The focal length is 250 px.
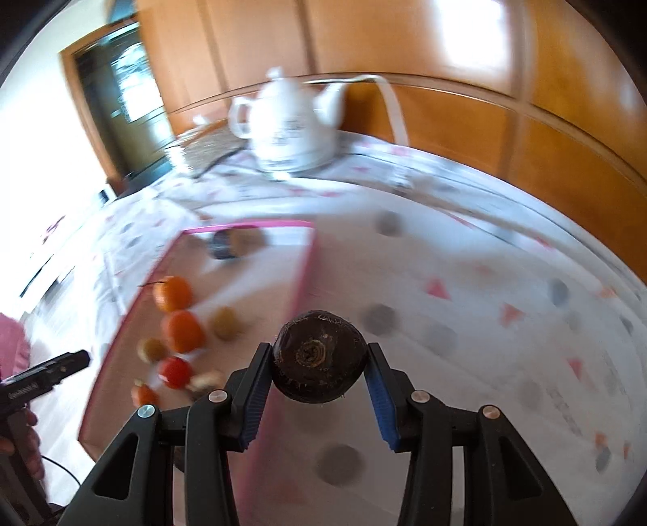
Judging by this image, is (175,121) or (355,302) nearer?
(355,302)

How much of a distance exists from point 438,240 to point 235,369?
233mm

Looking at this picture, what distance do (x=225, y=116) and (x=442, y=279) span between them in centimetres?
83.0

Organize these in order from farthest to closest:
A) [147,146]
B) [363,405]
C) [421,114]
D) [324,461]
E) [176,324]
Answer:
[147,146] → [421,114] → [176,324] → [363,405] → [324,461]

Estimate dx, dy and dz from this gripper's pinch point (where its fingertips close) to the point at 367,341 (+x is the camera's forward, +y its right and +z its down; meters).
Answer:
(0.061, 0.038, 0.010)

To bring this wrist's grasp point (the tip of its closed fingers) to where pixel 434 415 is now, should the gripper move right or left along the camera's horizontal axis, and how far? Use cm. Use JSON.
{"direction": "right", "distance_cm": 3.4}

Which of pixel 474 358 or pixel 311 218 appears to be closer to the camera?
pixel 474 358

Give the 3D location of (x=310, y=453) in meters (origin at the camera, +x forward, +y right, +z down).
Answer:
(0.140, -0.005, 0.117)

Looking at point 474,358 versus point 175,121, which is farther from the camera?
point 175,121

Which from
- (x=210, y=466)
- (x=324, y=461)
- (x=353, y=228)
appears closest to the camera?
(x=210, y=466)

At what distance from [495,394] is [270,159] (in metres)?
0.43

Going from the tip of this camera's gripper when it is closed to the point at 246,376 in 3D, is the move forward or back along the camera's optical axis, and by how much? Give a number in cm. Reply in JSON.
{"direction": "back", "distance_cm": 4.5}

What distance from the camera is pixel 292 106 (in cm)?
30.7

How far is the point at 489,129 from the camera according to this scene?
24.3cm

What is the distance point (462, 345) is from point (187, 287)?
26.5 centimetres

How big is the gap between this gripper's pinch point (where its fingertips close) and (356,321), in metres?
0.08

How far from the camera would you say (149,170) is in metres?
2.86

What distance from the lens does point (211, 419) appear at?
0.06 metres

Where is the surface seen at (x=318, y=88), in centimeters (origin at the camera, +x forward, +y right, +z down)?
(37.4, 0.1, -37.4)

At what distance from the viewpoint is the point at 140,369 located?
0.638ft

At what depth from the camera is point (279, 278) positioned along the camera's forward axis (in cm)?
24.3

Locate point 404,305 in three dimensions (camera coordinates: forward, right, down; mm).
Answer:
(206, 75, 20)

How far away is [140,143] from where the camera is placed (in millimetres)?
2667

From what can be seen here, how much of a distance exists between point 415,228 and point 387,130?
241 millimetres

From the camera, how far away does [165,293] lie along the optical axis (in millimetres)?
216

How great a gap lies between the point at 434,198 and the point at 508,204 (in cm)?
11.3

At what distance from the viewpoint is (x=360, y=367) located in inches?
3.90
